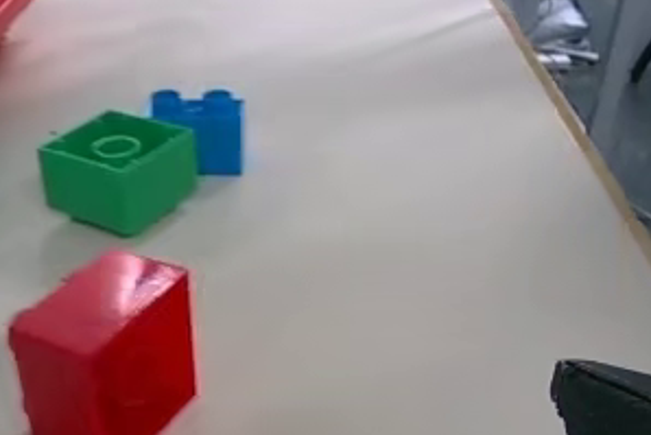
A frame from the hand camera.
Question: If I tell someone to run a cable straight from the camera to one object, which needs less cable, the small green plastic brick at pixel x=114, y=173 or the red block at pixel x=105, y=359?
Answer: The red block

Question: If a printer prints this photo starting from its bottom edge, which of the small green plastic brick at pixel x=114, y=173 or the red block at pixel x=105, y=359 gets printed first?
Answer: The red block

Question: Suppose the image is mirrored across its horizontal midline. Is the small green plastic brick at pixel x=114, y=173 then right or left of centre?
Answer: Left

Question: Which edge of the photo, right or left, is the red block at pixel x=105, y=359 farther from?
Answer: Right

